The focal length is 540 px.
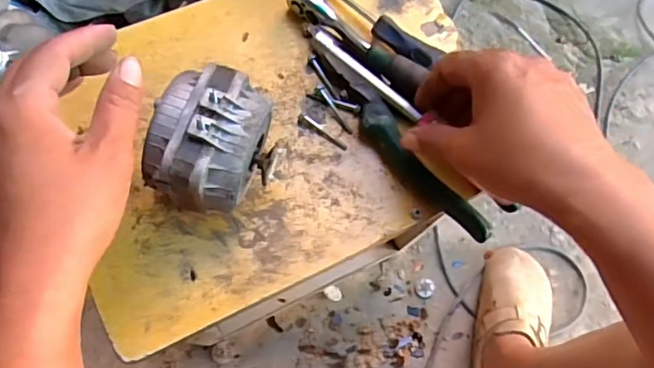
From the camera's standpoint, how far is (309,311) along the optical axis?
78.1cm

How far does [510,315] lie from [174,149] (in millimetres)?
564

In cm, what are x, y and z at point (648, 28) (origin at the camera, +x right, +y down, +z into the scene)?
(59.9, -29.0, 100.2)

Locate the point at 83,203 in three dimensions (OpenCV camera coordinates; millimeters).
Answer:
(-114, 9, 253)

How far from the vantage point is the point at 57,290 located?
24.0 cm

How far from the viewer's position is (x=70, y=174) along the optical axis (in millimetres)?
253

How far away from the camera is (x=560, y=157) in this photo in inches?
10.89

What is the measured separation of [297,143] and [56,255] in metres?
0.20

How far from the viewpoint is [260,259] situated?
14.79 inches

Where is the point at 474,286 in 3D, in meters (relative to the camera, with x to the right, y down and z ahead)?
(0.224, 0.156, 0.817)

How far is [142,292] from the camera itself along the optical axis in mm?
360

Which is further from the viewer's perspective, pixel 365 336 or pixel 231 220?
pixel 365 336

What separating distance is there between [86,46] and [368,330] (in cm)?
59.8

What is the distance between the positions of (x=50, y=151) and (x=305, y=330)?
576 mm

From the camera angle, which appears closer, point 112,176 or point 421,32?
point 112,176

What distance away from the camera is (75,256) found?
24.8 cm

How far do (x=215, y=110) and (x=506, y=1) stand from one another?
85.0 centimetres

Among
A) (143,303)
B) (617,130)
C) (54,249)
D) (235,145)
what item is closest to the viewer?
(54,249)

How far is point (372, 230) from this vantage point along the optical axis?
1.276 ft

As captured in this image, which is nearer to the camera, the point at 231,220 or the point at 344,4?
the point at 231,220

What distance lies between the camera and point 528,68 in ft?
0.99

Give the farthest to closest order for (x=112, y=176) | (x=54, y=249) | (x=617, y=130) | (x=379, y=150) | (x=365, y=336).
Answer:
(x=617, y=130), (x=365, y=336), (x=379, y=150), (x=112, y=176), (x=54, y=249)

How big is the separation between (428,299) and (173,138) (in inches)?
23.39
